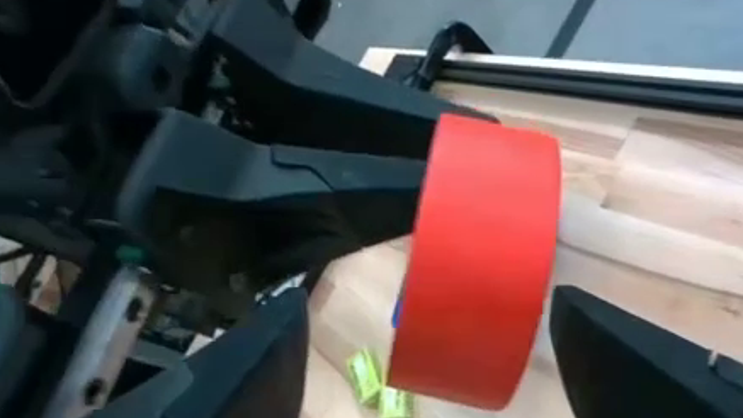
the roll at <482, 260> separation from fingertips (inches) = 0.6
